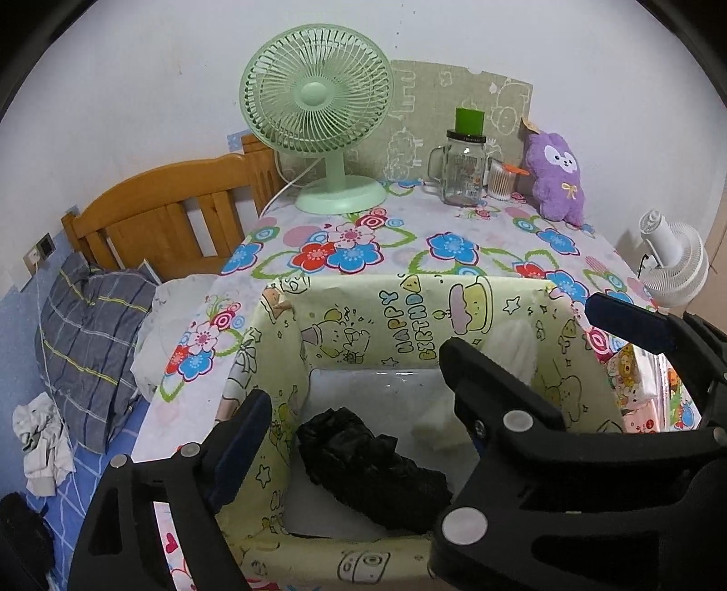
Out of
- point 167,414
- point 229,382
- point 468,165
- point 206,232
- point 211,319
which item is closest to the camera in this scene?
point 229,382

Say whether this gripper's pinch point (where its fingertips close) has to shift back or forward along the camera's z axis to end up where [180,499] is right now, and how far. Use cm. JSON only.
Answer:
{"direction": "back", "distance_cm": 8.2}

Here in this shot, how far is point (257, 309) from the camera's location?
0.151m

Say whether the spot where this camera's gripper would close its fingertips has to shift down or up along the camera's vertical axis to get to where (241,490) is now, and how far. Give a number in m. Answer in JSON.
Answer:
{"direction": "down", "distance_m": 0.041}

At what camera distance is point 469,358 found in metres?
0.082

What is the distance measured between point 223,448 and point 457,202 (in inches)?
20.30

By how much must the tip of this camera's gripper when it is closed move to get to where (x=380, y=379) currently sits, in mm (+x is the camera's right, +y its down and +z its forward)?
(12, 14, 88)

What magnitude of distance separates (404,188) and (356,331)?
17.92 inches

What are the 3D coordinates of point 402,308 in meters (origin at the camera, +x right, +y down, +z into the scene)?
(0.023, -0.006, 0.176)

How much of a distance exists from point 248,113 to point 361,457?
17.17 inches

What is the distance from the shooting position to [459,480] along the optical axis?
162 millimetres

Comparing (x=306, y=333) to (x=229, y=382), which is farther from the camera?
(x=306, y=333)

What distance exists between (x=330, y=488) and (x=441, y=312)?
0.131 meters

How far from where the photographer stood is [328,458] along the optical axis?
144 mm

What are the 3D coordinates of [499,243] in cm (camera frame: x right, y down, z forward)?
(20.2, -11.3, 38.0)

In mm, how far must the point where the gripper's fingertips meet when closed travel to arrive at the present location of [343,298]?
64

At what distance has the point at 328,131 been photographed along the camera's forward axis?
323 millimetres

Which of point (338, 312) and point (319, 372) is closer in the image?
point (338, 312)

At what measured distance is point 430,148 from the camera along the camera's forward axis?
0.522m

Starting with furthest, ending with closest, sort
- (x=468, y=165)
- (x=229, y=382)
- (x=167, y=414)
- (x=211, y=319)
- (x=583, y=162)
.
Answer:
(x=583, y=162)
(x=468, y=165)
(x=211, y=319)
(x=167, y=414)
(x=229, y=382)

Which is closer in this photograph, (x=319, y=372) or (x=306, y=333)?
(x=306, y=333)

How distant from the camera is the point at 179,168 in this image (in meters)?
0.502

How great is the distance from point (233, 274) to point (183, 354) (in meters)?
0.136

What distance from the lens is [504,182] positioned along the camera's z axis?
0.482m

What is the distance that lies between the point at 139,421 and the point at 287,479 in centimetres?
62.2

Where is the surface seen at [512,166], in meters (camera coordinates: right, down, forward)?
(0.296, -0.307, 0.451)

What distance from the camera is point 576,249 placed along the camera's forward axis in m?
0.380
